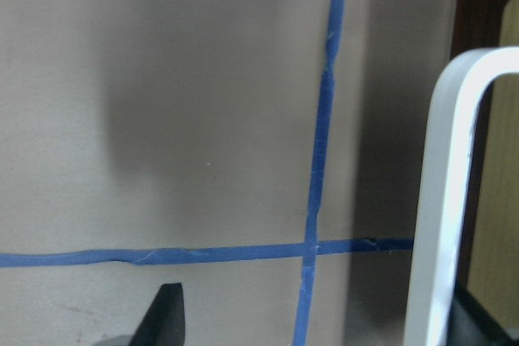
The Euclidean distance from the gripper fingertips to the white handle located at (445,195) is 2.6 in.
